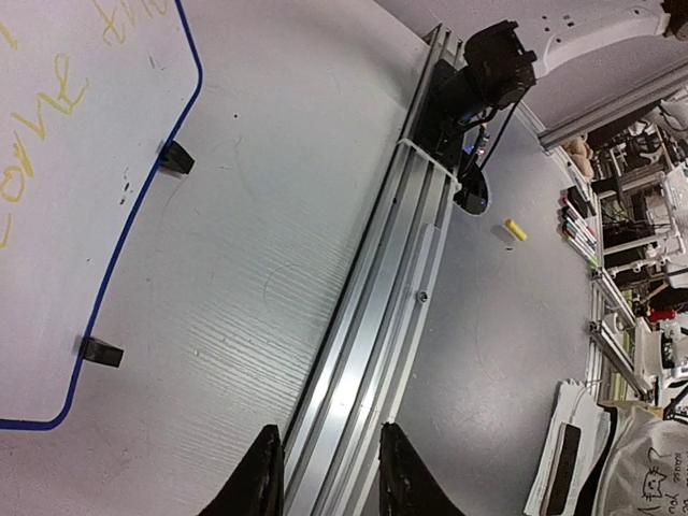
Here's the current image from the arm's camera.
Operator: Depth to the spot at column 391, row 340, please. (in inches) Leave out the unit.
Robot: 13
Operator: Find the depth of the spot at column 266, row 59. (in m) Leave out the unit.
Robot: 0.35
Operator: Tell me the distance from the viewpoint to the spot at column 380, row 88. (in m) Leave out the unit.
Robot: 0.43
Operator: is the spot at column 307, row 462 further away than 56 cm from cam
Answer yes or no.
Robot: No.
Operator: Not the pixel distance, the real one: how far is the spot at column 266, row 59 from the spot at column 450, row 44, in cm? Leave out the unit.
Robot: 36
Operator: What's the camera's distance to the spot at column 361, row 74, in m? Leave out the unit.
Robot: 0.42
